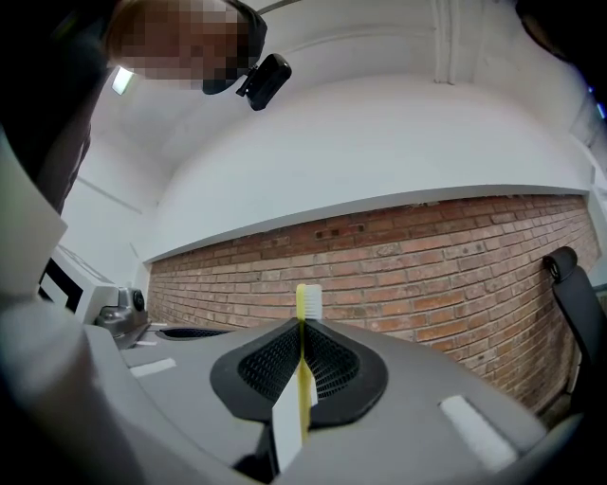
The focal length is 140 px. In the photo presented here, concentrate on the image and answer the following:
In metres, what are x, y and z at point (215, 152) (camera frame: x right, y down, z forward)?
(-0.798, -0.840, 1.038)

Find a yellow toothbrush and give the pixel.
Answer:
[303,374]

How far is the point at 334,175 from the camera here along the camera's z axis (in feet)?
1.849

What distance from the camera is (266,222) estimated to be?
63.4 centimetres

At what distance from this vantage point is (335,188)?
54.2 centimetres

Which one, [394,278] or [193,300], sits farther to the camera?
[193,300]

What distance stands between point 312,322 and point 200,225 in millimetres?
978

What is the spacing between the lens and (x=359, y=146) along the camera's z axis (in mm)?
572

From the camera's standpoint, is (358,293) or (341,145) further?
(341,145)

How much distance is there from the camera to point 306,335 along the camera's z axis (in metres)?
0.097

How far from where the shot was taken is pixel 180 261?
41.21 inches

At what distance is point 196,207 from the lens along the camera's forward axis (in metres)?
0.864

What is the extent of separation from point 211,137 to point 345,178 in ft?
5.094

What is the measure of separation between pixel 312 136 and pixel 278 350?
0.921 m

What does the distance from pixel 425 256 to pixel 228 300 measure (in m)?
0.978

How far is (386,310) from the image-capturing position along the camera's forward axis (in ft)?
1.512

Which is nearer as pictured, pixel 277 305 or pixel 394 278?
pixel 394 278

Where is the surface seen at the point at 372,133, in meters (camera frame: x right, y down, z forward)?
(0.342, -0.567, 0.576)
